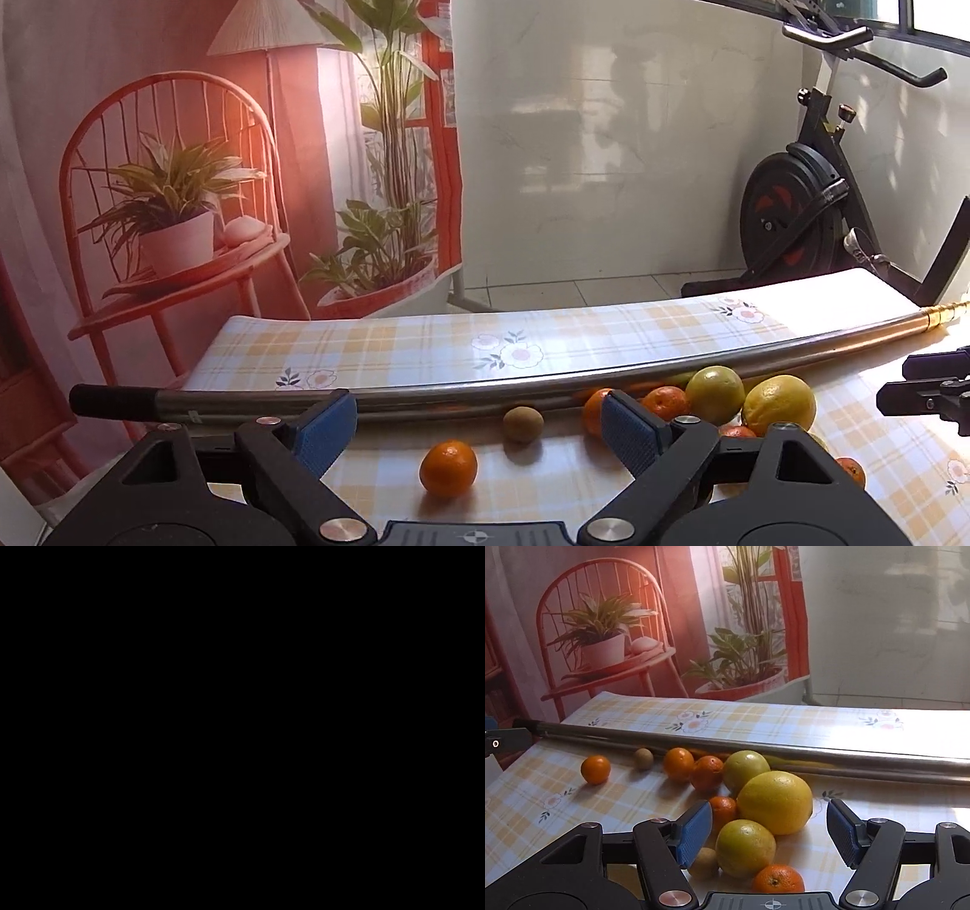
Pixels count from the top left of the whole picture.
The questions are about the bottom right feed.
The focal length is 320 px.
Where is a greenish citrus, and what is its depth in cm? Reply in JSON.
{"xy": [744, 849], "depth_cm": 22.2}
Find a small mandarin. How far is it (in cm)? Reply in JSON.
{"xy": [778, 879], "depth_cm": 20.4}
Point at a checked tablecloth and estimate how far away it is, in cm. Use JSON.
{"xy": [933, 816], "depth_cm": 25.8}
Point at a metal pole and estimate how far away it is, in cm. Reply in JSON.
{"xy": [826, 759], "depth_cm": 31.7}
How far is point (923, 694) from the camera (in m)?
1.331
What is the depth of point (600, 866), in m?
0.066
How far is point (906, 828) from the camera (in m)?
0.255
